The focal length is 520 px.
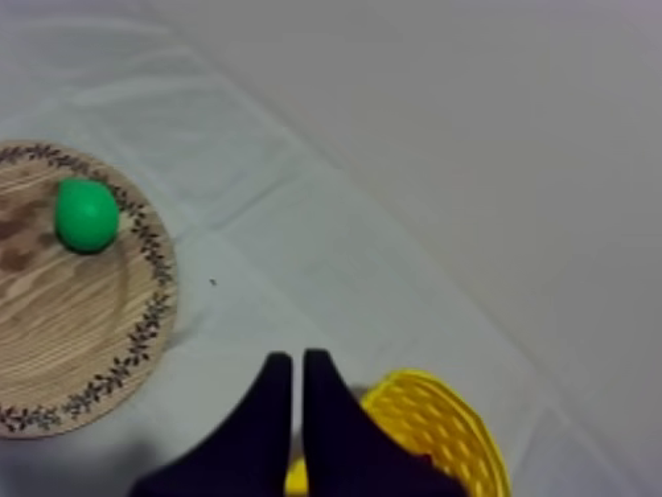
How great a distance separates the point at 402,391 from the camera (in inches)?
17.58

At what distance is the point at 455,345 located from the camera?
0.60 meters

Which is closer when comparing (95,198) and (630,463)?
(95,198)

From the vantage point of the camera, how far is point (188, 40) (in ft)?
2.15

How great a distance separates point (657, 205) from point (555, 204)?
0.407 ft

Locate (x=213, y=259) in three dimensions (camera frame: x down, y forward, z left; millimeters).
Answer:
(11, 508, 118)

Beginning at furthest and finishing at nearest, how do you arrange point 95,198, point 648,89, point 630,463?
1. point 630,463
2. point 648,89
3. point 95,198

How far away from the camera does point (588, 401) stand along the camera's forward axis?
25.10 inches

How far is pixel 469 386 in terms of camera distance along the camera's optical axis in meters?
0.58

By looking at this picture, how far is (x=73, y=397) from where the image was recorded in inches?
14.50

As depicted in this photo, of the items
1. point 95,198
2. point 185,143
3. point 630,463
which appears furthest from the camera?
point 630,463

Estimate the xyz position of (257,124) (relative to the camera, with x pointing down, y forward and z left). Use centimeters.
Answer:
(-15.6, 63.1, 9.3)

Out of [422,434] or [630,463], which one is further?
[630,463]

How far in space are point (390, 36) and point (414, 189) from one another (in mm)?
191

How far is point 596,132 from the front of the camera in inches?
19.72

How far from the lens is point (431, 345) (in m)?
0.58

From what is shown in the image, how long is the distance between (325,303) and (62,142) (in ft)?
1.10

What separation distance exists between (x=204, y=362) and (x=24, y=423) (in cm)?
17.3

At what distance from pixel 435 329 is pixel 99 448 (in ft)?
1.29

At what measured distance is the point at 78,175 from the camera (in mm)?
474

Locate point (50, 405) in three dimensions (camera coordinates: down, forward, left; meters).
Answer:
(0.126, 0.355, 0.225)

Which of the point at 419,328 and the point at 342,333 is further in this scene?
the point at 419,328

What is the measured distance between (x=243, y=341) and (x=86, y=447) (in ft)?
0.59
